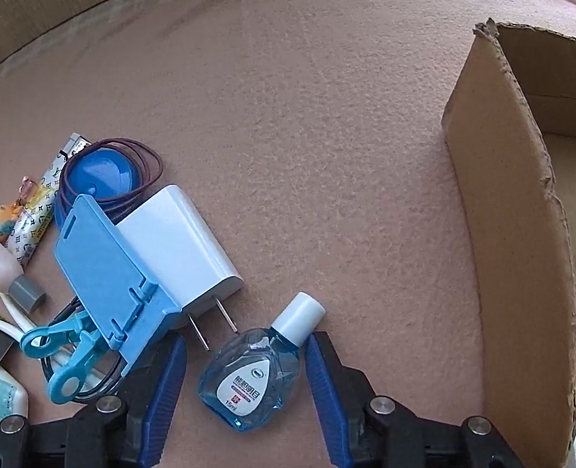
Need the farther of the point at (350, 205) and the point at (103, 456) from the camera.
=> the point at (350, 205)
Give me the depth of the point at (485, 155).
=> 10.1cm
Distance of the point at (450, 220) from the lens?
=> 13.1cm
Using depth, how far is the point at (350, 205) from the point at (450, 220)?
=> 4.4cm
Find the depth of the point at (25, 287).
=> 12.9cm
